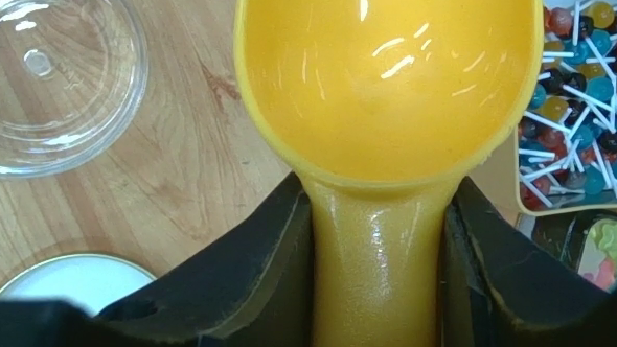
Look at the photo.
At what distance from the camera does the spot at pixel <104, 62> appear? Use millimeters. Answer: 303
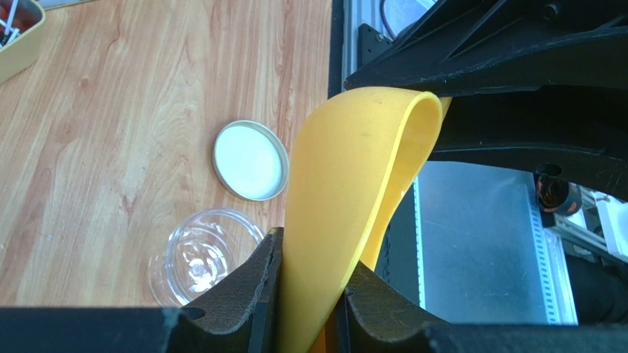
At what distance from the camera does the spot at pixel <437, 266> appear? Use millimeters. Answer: 545
